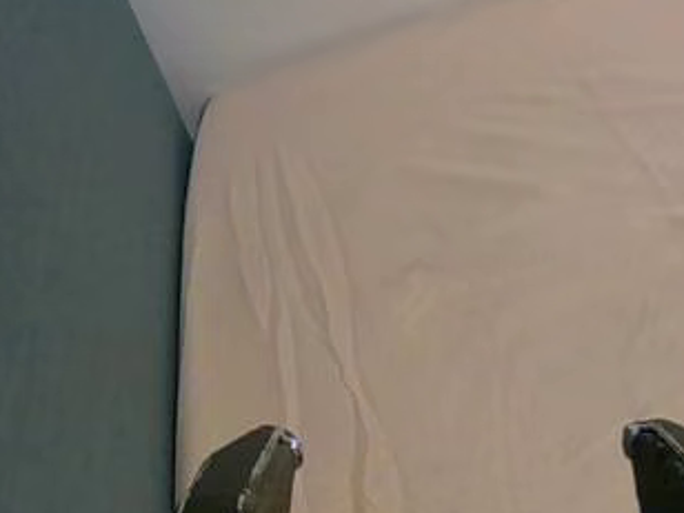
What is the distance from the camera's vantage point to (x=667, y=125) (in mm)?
678

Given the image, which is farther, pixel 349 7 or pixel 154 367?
pixel 349 7

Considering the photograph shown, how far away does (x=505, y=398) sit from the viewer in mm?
532

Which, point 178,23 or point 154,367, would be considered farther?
point 178,23

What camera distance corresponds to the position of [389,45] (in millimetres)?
863

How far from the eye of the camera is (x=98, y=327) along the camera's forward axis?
20.82 inches

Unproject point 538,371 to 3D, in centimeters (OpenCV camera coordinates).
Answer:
(11.9, 7.0, 54.0)

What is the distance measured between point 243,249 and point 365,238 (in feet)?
0.312

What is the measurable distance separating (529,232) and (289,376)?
195 mm

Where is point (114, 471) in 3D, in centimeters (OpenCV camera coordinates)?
(-12.5, 11.9, 49.5)

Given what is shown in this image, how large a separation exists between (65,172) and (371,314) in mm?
212

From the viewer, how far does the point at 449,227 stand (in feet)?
2.160

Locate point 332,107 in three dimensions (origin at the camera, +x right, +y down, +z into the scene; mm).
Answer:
(-8, -128, 813)

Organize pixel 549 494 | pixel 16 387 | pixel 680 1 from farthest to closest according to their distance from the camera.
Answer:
pixel 680 1, pixel 549 494, pixel 16 387

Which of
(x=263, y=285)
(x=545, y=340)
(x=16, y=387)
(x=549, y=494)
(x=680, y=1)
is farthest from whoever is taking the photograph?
(x=680, y=1)

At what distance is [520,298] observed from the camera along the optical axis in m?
0.587

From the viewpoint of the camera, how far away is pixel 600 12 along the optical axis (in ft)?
2.708

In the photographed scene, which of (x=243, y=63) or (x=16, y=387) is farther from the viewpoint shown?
(x=243, y=63)

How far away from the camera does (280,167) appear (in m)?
0.766

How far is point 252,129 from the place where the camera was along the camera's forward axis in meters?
0.816

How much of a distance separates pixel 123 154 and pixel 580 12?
43.4 centimetres

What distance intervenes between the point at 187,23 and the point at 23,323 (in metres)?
0.483

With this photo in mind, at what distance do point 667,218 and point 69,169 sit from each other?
0.382 m
